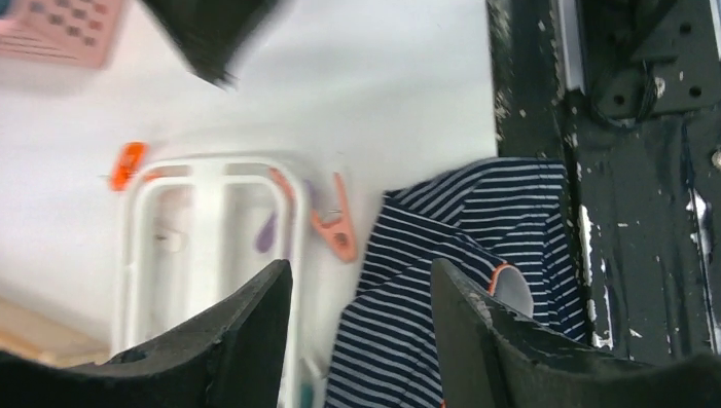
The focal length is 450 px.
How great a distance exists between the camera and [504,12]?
12.44 inches

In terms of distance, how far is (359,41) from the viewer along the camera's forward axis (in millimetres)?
329

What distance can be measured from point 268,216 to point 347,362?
4.60 inches

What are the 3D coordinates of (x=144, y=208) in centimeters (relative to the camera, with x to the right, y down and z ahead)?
(-14.6, 0.3, 30.1)

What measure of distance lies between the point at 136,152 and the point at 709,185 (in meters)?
0.37

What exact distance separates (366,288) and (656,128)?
0.659 feet

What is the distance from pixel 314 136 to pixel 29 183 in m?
0.27

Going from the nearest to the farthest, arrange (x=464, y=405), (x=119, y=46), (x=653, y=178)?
(x=464, y=405)
(x=653, y=178)
(x=119, y=46)

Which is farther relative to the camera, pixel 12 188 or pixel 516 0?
pixel 12 188

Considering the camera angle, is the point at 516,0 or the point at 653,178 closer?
the point at 653,178

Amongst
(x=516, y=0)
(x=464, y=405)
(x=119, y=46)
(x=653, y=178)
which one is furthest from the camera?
(x=119, y=46)

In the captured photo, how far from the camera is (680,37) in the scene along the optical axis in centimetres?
26.2

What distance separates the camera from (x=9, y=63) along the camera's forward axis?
422 millimetres

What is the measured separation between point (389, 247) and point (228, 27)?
0.556 feet

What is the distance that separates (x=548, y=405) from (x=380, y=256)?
0.763 feet

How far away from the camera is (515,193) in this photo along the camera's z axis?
0.893 ft

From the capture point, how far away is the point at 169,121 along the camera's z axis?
360 millimetres

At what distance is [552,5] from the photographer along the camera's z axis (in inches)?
12.10

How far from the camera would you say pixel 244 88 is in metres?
0.35

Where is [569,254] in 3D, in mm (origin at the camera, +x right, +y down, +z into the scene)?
(130, 32, 275)

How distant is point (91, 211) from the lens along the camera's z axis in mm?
365

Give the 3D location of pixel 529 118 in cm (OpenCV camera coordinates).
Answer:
(11.4, -5.7, 29.8)

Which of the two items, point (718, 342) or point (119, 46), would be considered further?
point (119, 46)
